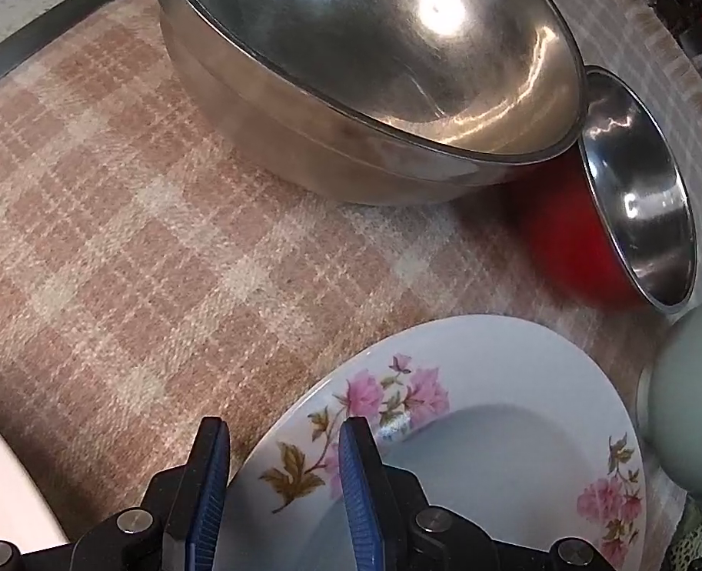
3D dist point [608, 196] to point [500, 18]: 4.2 in
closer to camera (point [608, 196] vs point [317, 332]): point [317, 332]
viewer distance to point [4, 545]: 2.2 in
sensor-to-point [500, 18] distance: 6.3 in
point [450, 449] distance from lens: 5.9 in
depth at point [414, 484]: 3.7 in
